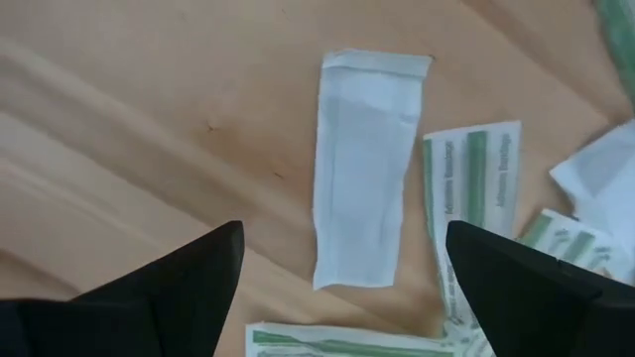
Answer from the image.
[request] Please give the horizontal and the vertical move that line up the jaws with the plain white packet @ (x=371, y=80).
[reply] 6 millimeters to the right, 50 millimeters up
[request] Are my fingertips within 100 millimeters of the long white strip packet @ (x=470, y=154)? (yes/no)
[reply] yes
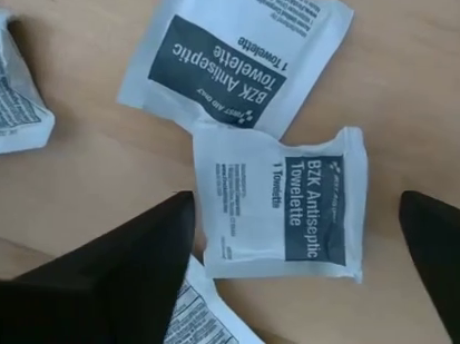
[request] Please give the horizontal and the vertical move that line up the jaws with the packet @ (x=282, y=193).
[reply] 6 millimeters to the left, 4 millimeters up
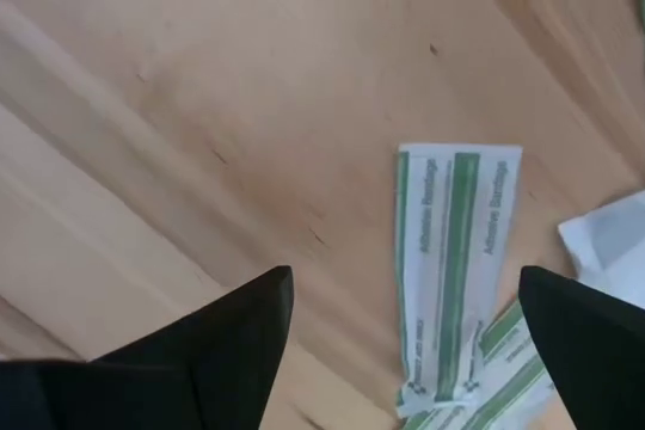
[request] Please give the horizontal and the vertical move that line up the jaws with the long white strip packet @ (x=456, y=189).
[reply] 12 millimeters to the right, 26 millimeters up
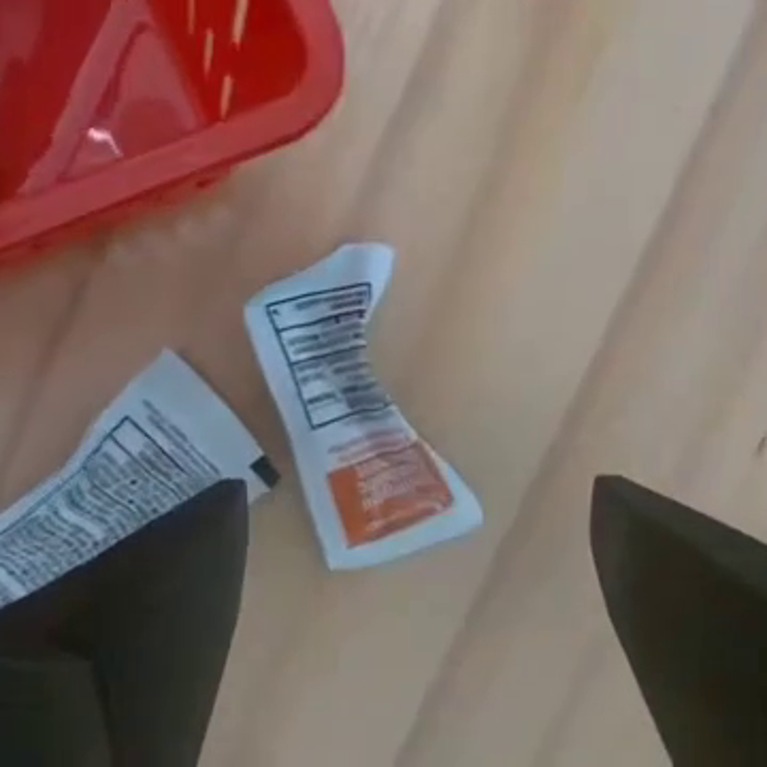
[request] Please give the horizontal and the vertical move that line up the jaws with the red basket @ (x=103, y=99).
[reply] 57 millimeters to the left, 61 millimeters up
